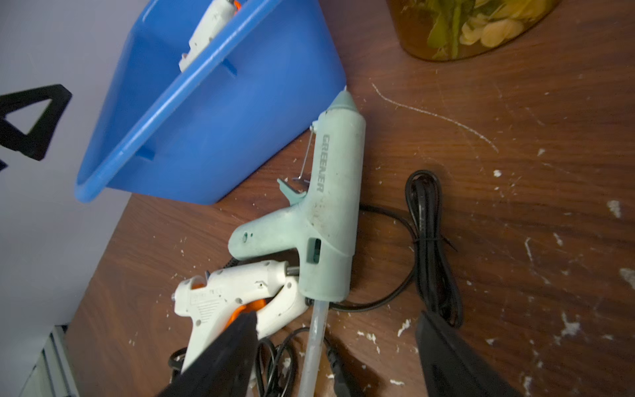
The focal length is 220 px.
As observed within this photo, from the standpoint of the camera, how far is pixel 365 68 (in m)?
0.259

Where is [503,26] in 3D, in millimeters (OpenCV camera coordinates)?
(139, -129, 176)

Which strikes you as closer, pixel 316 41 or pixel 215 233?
pixel 316 41

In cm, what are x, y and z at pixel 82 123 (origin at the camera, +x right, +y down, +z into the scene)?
(-52.2, -15.1, 47.1)

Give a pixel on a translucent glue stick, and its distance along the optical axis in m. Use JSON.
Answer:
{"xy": [317, 330], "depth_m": 0.166}

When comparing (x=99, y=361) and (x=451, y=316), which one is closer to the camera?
(x=451, y=316)

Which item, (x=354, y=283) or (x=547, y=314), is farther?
(x=354, y=283)

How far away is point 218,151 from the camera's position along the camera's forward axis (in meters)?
0.243

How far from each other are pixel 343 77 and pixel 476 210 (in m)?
0.185

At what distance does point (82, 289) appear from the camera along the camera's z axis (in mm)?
502

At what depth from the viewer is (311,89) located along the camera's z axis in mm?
230

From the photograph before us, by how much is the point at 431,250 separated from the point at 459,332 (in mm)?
50

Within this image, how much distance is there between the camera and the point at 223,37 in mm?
155

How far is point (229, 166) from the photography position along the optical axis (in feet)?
0.884

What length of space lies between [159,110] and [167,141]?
0.037m

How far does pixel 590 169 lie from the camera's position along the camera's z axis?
5.28 inches

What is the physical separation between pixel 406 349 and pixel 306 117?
0.227 metres

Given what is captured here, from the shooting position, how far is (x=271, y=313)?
18.5cm
